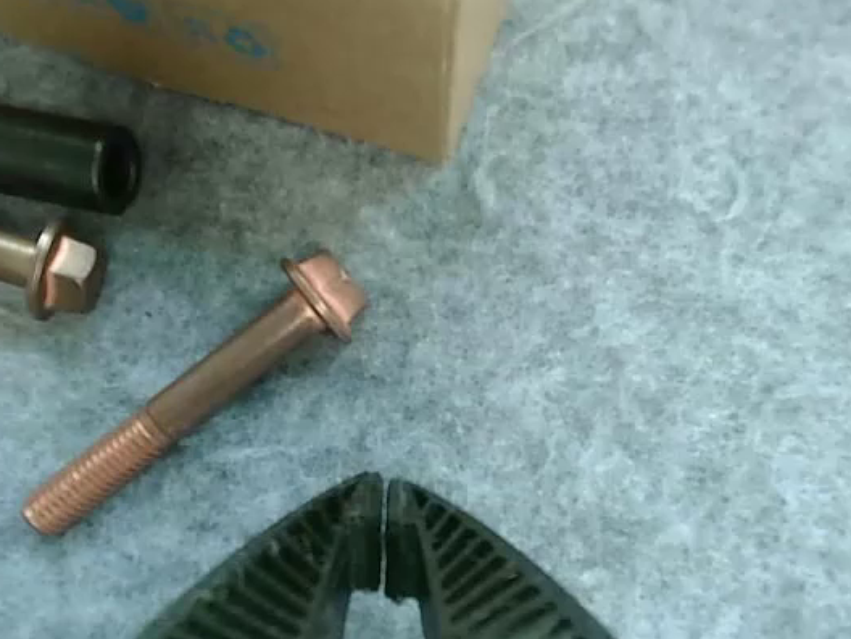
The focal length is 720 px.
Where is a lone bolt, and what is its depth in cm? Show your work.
Position in the image: (197, 389)
Edge pixels: (75, 524), (345, 273)
Apparent size = sqrt((345 - 75)^2 + (524 - 273)^2) = 369 px
Physical size ≈ 7.1 cm
Distance from the camera = focal length * physical size / apparent size = 720 * 7.1 / 369 = 13.9 cm
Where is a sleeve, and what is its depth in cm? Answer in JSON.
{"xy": [39, 155], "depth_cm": 14.3}
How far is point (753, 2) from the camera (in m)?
0.17
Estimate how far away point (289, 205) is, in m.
0.16
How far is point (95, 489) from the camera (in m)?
0.14
